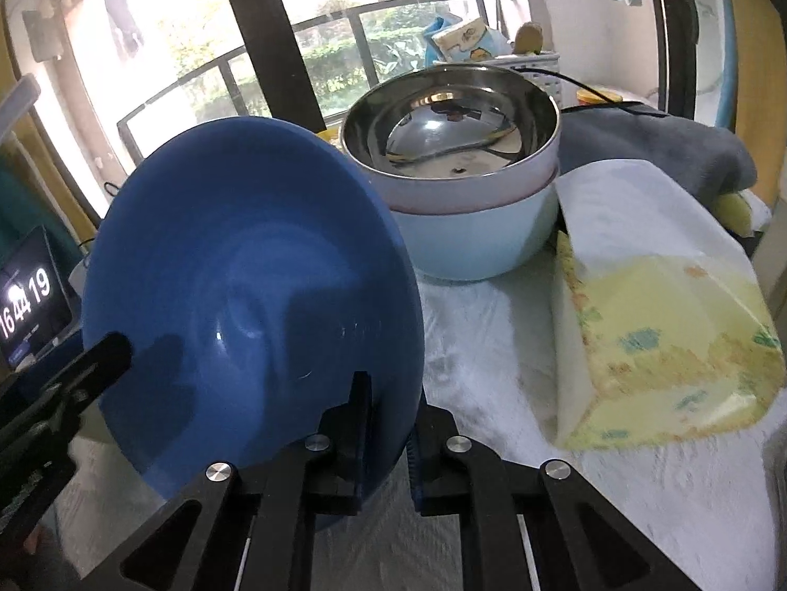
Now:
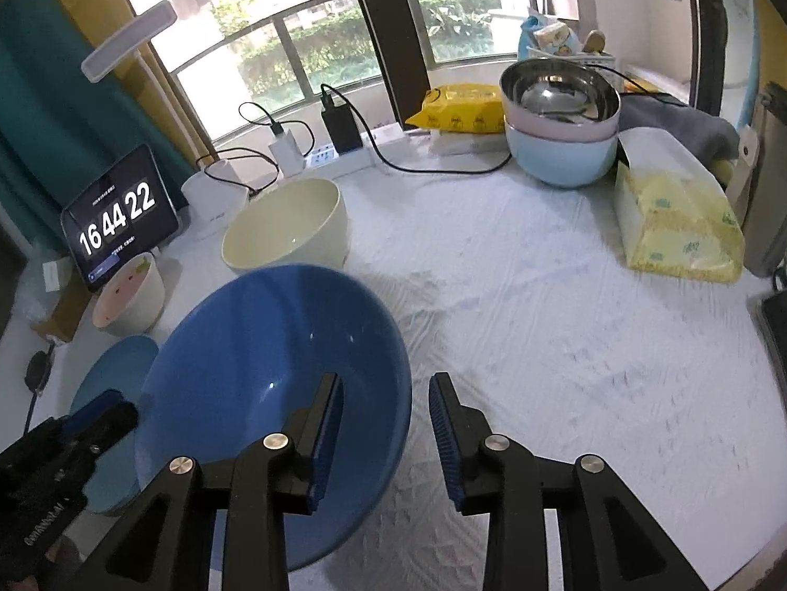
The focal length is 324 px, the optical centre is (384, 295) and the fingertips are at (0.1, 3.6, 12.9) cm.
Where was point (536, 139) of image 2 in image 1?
[412, 217]
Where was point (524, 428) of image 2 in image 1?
out of view
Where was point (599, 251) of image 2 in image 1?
[508, 414]
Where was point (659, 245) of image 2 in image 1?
[623, 418]
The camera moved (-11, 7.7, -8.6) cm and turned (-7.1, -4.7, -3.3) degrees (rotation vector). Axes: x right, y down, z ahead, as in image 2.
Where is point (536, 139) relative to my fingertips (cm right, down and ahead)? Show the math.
Match in image 1: (412, 217)
Lens distortion: too large to triangulate
Depth by eye ≈ 23.1 cm
Right of the camera ≈ 12.9 cm
Down from the camera ≈ -13.3 cm
From the fingertips = (right, down, depth) − fingertips = (12.9, -13.3, 23.1) − (0.1, 3.6, 12.9) = (12.8, -16.9, 10.2) cm
Between the fingers? no
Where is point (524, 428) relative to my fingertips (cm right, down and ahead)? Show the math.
Match in image 1: out of view, so can't triangulate
Depth by eye ≈ 16.3 cm
Right of the camera ≈ 8.1 cm
Down from the camera ≈ 7.7 cm
From the fingertips = (right, down, depth) − fingertips = (8.1, 7.7, 16.3) − (0.1, 3.6, 12.9) = (8.0, 4.1, 3.4) cm
Between the fingers? no
